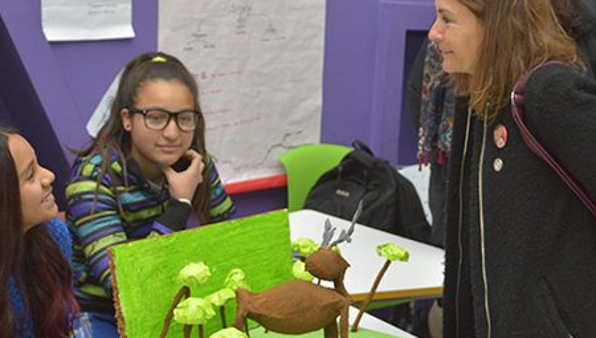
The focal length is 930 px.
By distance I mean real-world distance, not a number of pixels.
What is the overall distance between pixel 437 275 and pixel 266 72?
4.28ft

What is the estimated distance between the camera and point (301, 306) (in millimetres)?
1560

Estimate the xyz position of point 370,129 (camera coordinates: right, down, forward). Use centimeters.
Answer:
(30, -17, 391)

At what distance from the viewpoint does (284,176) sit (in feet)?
11.9

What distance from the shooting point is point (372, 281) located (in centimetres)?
236

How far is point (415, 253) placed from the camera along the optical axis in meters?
2.67

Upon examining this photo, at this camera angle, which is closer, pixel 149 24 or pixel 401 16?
pixel 149 24

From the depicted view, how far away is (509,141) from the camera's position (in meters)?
1.75

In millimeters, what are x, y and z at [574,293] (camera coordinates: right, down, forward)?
(517, 233, 1740)

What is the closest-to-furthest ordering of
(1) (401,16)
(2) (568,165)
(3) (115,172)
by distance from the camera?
1. (2) (568,165)
2. (3) (115,172)
3. (1) (401,16)

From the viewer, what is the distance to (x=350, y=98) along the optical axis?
3.82 metres

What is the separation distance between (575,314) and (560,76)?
448mm

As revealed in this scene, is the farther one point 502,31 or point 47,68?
point 47,68

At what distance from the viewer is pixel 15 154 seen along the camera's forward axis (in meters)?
1.82

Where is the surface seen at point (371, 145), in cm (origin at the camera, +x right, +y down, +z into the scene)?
(31, -10, 392)

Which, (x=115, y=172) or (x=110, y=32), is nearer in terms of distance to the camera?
(x=115, y=172)

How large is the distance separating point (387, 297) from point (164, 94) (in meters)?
0.76

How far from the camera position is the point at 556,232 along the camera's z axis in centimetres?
173

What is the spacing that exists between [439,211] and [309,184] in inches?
34.7

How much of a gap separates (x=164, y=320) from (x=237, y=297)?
0.44ft

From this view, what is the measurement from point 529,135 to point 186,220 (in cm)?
92

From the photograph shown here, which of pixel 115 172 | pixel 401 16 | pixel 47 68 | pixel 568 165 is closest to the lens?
pixel 568 165

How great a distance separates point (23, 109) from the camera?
116 inches
